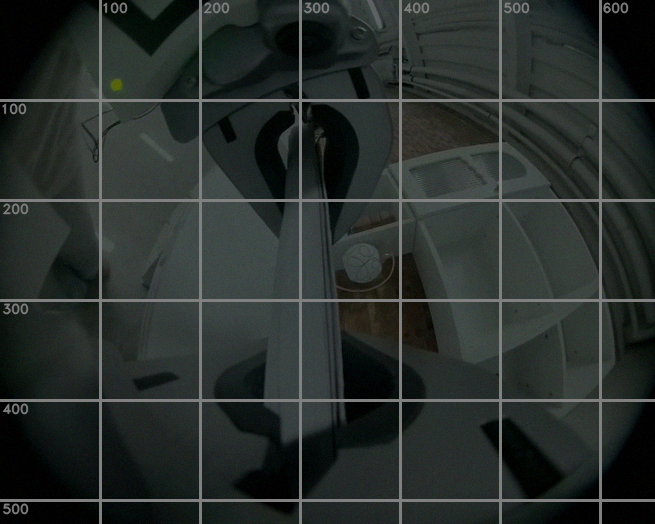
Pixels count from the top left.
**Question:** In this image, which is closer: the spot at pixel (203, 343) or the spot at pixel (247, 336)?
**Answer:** the spot at pixel (203, 343)

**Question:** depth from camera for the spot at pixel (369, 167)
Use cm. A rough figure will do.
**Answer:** 8 cm

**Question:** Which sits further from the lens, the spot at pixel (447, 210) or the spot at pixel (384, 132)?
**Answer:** the spot at pixel (447, 210)

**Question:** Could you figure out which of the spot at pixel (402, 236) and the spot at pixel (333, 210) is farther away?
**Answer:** the spot at pixel (402, 236)

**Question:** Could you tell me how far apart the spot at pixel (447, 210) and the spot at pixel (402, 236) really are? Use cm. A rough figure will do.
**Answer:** 17 cm

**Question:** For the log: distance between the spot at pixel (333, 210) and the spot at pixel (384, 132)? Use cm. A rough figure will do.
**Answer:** 5 cm

